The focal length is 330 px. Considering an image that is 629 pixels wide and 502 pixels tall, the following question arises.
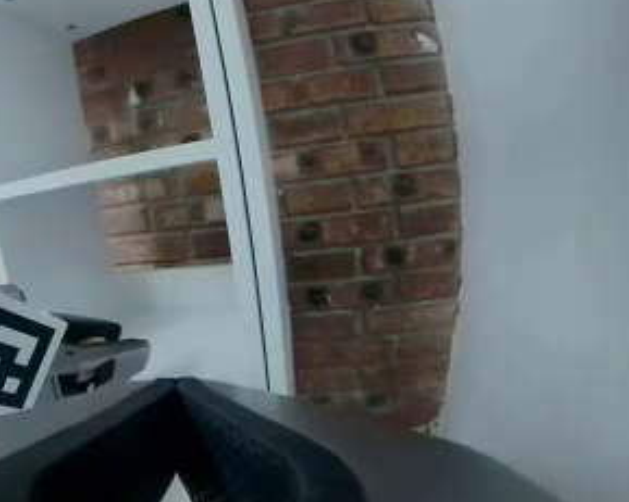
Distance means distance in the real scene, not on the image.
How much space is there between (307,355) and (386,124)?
1.432 feet

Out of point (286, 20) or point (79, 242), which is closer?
point (79, 242)

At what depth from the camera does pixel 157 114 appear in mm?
488

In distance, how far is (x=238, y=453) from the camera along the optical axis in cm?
7.7

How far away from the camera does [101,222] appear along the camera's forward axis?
1.459ft

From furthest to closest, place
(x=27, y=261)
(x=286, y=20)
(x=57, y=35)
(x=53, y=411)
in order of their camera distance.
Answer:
(x=286, y=20)
(x=57, y=35)
(x=27, y=261)
(x=53, y=411)

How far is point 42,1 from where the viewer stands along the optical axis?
231 mm

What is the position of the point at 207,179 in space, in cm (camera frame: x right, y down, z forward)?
(-17.6, -12.2, 52.8)

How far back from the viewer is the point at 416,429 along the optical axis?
0.73 meters

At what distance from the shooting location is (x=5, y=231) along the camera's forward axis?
0.25 meters

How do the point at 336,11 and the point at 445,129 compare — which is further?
the point at 445,129

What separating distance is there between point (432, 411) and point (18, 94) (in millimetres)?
931

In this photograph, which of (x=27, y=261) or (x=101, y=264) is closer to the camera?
(x=27, y=261)

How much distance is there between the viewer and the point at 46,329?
0.14 metres

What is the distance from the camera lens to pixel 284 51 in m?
0.48

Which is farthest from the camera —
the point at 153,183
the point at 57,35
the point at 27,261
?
the point at 153,183

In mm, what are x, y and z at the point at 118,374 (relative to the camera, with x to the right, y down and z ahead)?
(-143, 102, 217)

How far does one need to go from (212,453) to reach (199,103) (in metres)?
0.53

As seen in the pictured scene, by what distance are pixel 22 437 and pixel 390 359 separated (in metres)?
0.67

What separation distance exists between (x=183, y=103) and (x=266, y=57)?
16.0 cm

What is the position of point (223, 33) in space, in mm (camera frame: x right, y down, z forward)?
(-58, -164, 210)

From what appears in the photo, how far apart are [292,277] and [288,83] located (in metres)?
0.33

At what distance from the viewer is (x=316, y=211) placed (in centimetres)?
56.5
